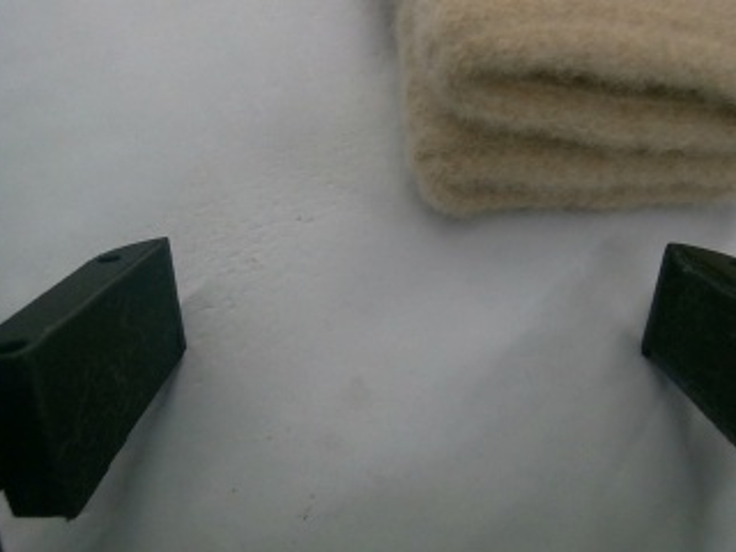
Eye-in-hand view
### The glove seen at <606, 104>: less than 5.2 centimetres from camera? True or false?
false

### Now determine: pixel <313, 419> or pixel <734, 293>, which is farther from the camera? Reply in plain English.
I think pixel <313, 419>.

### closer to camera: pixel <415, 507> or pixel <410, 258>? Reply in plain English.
That's pixel <415, 507>.

